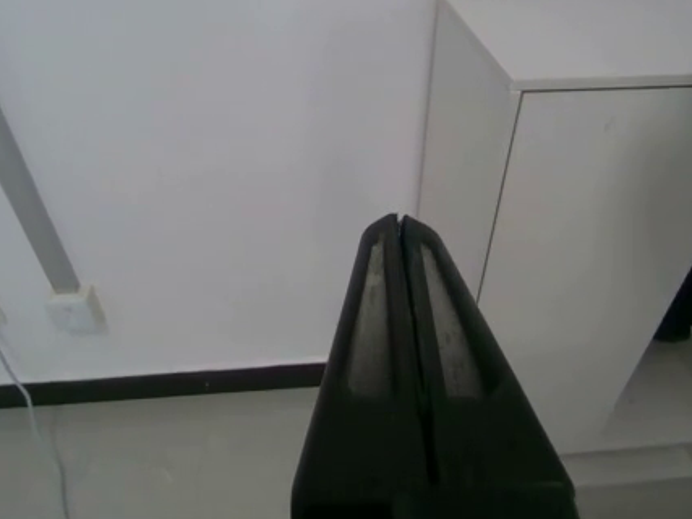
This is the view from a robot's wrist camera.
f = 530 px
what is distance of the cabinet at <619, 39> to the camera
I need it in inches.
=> 19.3
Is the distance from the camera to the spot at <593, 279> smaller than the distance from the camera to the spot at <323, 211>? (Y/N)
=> Y.
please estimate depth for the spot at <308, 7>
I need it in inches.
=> 26.1
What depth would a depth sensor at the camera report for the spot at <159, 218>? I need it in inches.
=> 33.3
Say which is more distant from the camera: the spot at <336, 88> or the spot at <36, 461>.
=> spot at <36, 461>
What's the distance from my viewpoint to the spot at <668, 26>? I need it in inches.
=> 20.7
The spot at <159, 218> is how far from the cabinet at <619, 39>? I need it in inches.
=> 26.4
